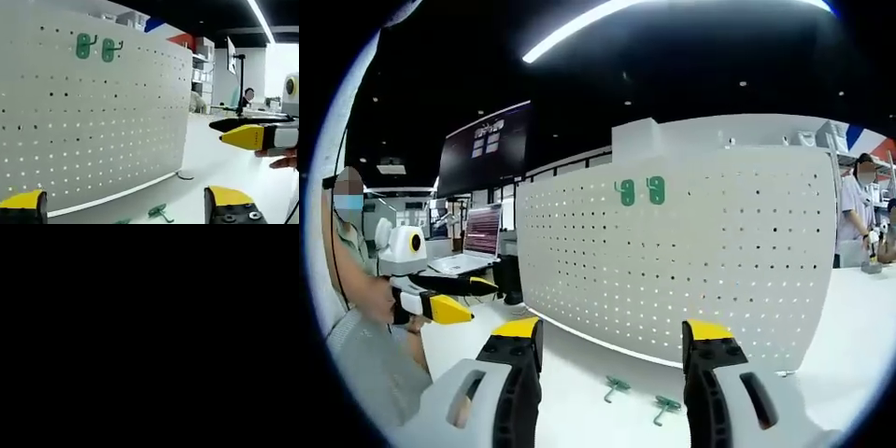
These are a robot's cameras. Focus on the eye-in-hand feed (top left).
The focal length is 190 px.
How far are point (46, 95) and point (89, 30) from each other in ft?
0.44

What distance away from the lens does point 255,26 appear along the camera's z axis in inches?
162.90

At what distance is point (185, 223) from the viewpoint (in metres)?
0.33

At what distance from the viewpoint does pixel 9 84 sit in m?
0.22

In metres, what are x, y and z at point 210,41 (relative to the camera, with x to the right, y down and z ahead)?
(1.728, -1.892, 4.934)

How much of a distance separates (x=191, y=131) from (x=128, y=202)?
864mm

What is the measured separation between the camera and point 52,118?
28.2 centimetres

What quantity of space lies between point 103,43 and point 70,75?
86 mm

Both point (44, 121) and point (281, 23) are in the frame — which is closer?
point (44, 121)

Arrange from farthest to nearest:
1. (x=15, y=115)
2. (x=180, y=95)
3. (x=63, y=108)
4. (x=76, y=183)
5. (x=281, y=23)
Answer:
(x=281, y=23) → (x=180, y=95) → (x=76, y=183) → (x=63, y=108) → (x=15, y=115)

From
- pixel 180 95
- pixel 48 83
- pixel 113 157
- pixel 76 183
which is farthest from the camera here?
pixel 180 95

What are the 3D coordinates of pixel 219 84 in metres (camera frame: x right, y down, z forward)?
(1.962, -0.720, 5.112)

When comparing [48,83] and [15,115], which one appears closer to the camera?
[15,115]

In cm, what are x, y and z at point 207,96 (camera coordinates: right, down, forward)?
(151.1, -39.7, 485.1)

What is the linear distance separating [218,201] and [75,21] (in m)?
0.32

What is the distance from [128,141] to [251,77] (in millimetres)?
5579

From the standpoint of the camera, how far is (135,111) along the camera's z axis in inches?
16.20

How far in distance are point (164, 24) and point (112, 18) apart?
1.88 meters

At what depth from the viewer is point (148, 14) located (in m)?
3.67

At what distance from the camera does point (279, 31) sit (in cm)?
391.2

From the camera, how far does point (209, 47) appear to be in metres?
4.87

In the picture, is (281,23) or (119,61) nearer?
(119,61)

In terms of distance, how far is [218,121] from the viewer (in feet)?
0.95
